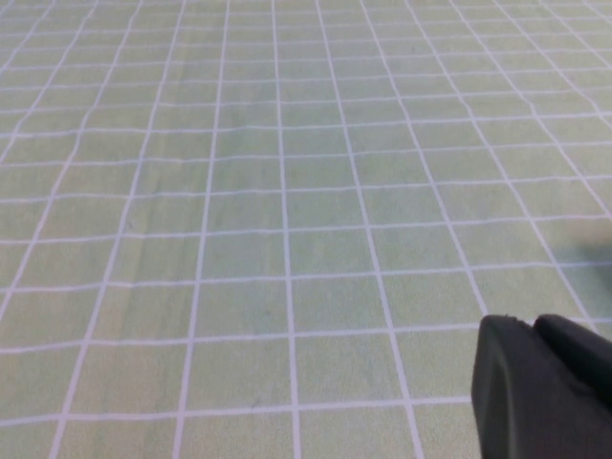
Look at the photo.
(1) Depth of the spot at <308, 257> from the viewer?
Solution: 329mm.
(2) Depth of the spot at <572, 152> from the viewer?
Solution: 410mm.
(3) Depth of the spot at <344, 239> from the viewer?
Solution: 341mm.
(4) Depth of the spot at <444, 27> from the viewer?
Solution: 599mm.
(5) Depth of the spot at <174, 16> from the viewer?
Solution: 632mm.
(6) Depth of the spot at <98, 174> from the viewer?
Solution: 397mm.
